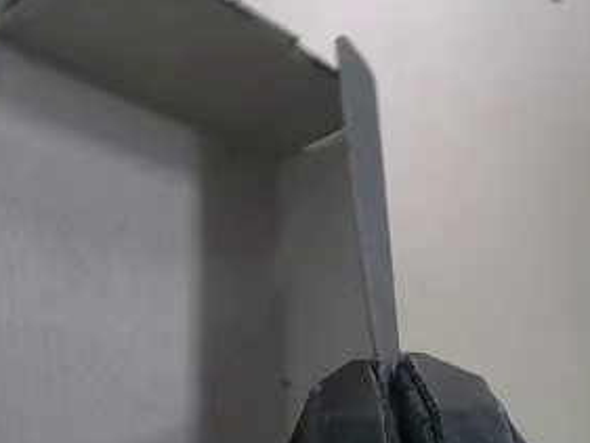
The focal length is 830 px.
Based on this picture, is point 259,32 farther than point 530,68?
No

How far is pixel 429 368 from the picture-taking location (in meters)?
0.084

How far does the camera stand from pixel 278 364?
0.415 ft

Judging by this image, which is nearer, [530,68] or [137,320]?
[137,320]

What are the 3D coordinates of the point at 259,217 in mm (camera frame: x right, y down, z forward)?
(-6, -1, 138)

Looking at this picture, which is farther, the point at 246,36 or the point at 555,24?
the point at 555,24

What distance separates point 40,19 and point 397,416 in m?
0.079

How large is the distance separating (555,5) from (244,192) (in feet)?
0.375

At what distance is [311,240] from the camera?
13.4cm

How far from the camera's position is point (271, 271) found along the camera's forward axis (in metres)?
0.134

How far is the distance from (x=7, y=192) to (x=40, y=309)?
1.8 centimetres

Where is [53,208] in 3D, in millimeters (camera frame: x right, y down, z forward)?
(-34, -2, 119)

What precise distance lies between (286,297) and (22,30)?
0.056 meters

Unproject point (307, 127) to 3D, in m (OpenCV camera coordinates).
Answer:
(0.002, -0.015, 0.137)

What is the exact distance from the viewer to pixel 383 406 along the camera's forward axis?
78 mm

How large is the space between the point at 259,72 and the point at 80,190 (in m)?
0.032

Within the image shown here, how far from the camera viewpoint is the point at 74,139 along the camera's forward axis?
0.126 metres

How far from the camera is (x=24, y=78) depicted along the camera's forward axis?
0.125 meters

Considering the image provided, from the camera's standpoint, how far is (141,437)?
0.108 metres

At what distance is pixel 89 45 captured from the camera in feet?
0.410
